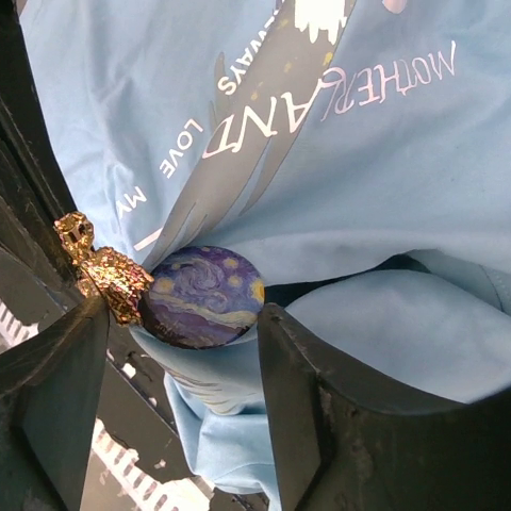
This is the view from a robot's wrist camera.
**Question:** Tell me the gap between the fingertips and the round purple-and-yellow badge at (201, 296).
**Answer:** 0.8 cm

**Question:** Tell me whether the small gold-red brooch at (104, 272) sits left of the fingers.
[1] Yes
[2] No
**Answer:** [1] Yes

